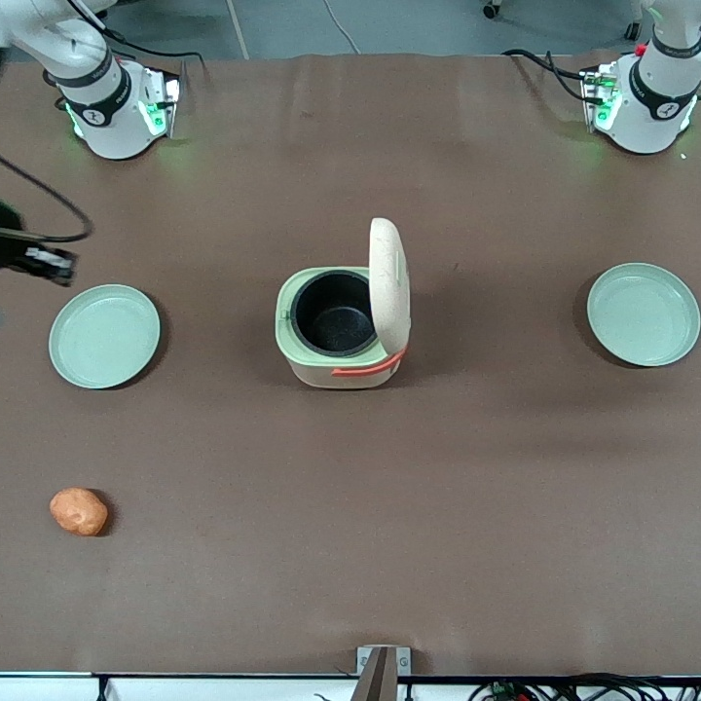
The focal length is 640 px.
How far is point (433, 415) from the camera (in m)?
1.097
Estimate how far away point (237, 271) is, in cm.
120.9
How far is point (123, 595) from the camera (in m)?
1.005
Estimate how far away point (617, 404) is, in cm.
109.8
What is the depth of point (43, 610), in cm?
99.8
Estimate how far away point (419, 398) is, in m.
1.107
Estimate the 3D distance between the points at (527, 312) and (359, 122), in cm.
52.2
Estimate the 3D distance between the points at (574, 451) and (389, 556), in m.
0.352
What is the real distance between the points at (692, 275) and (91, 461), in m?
1.114
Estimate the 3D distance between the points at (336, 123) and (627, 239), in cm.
61.7
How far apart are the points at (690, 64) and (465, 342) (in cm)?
58.8
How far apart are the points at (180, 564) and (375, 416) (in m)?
0.392
